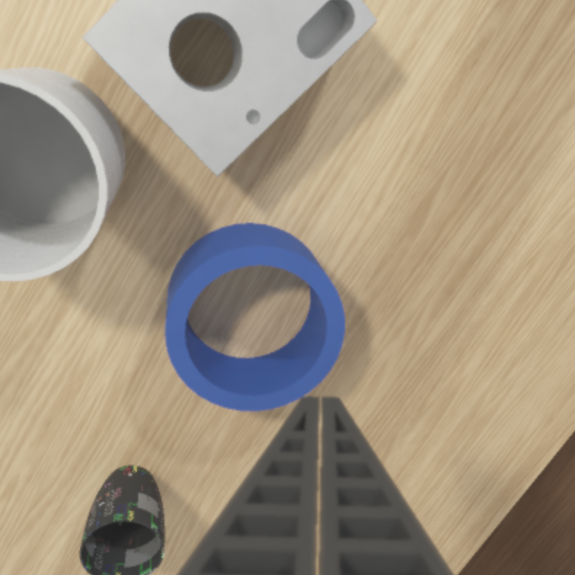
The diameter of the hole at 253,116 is 0.7 cm.
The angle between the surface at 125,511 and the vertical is 0 degrees.
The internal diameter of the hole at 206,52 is 3.2 cm.
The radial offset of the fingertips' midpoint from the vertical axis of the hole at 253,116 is 7.0 cm.
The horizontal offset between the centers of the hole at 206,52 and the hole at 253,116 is 3.3 cm.
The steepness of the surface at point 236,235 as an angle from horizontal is 90 degrees.
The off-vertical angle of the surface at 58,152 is 90 degrees.
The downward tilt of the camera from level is 68 degrees.
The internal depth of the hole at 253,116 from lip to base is 0.5 cm.
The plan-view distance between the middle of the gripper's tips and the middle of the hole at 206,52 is 9.9 cm.
